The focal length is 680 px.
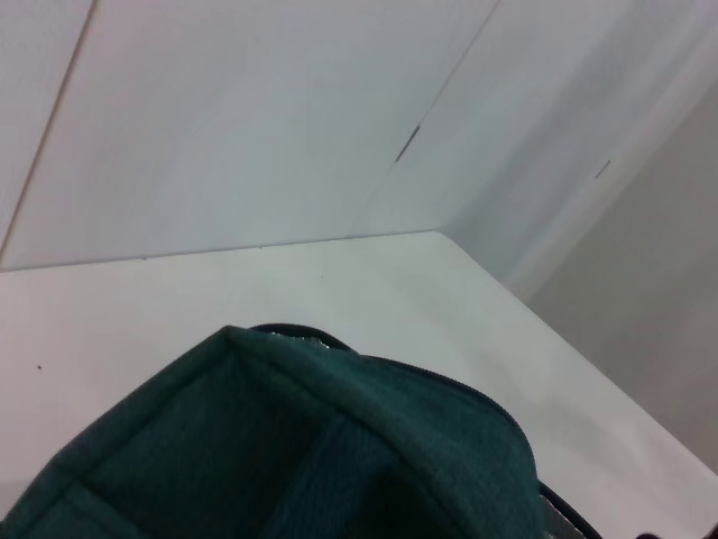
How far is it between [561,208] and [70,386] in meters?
1.040

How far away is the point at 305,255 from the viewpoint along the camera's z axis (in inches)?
25.68

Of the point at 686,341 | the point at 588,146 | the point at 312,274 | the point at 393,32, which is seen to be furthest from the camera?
the point at 686,341

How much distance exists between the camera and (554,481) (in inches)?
22.86

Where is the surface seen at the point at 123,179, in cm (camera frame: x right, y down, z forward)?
(-14.6, -5.9, 43.9)

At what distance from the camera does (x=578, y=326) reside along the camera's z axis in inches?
64.68

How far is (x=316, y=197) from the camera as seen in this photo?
0.620 meters

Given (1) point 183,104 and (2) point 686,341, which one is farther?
(2) point 686,341

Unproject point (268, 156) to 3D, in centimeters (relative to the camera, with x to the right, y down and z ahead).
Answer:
(-6.4, -8.8, 52.6)

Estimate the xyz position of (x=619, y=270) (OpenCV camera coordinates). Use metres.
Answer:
(0.613, -0.003, 1.580)

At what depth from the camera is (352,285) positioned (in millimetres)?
657

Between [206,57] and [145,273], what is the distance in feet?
0.547

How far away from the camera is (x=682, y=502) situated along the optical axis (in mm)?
675

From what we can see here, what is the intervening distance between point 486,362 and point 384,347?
14.0 cm

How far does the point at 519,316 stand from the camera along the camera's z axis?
0.836m

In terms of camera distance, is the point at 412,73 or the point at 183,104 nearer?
the point at 183,104

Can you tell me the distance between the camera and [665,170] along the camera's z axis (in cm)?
150.3

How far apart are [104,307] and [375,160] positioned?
0.975ft

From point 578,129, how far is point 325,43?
62.8 centimetres

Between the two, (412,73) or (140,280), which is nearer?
(140,280)

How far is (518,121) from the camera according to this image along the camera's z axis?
2.682 ft

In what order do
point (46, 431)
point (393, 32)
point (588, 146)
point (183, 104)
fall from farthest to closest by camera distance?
point (588, 146), point (393, 32), point (183, 104), point (46, 431)

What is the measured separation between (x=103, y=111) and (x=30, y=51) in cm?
6.0
